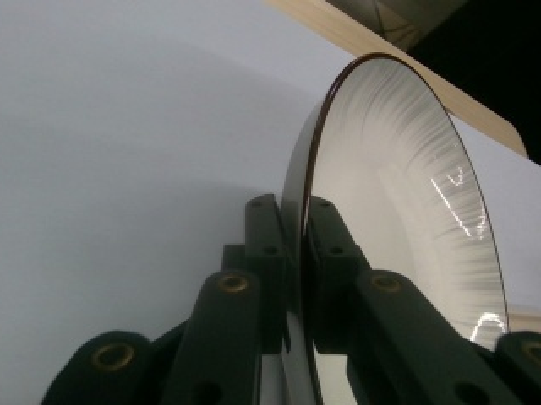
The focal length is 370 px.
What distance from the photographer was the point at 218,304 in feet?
0.211

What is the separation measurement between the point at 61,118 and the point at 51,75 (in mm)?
24

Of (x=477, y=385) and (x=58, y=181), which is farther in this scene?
(x=58, y=181)

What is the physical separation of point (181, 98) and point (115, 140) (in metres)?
0.053

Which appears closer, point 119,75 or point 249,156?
point 119,75

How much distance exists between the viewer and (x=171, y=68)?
21.9cm

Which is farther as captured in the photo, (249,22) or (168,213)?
(249,22)

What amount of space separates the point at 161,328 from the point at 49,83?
128 millimetres

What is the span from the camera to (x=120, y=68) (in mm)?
197

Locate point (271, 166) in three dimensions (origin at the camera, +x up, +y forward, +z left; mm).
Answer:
(24, 240, 0)

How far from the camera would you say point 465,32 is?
4.342 ft

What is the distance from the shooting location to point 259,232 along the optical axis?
8.9 centimetres

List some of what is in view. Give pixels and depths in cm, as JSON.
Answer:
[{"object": "plate", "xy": [401, 194], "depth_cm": 20.0}]

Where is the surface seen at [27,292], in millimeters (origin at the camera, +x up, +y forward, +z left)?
(-35, 137, 94)

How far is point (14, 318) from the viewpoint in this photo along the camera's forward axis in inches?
5.18

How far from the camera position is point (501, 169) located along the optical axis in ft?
1.618

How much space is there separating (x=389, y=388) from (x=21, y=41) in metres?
0.207

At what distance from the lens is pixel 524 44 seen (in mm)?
1281
